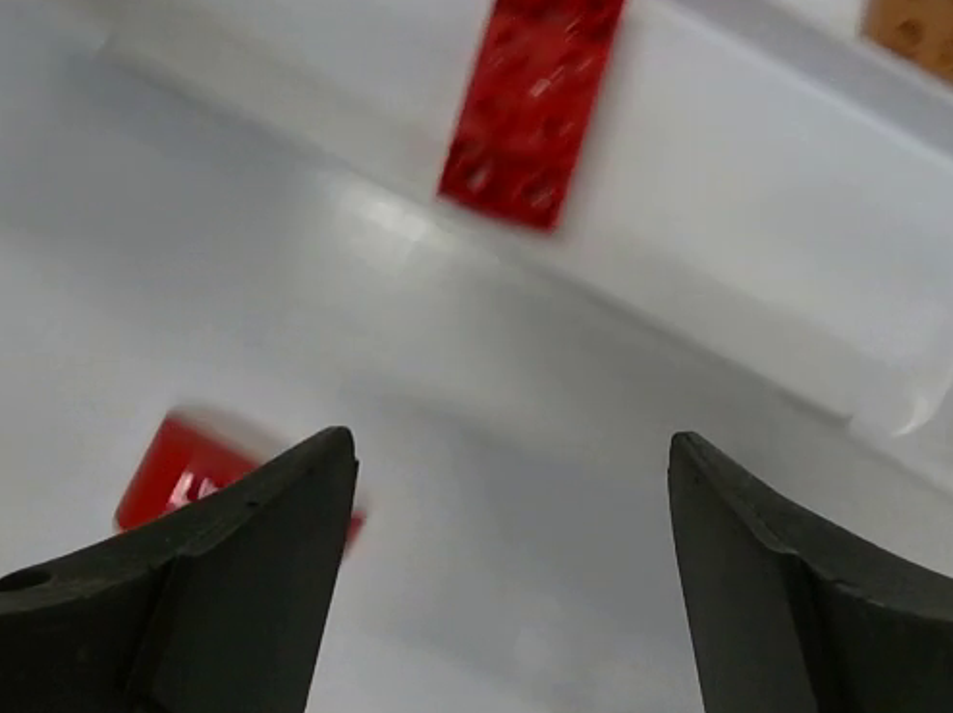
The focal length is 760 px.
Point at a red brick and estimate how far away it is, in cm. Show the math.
Pixel: (535, 87)
Endpoints: (474, 73), (593, 111)
Size in pixels = √((593 − 474)² + (111 − 73)²) = 125 px
Actual size ≈ 3.0 cm
Distance = focal length × actual size ÷ size in pixels = 760 × 3.0 ÷ 125 = 18.2 cm
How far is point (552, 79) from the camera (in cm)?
18.4
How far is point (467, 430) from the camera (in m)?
0.217
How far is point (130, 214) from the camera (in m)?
0.207
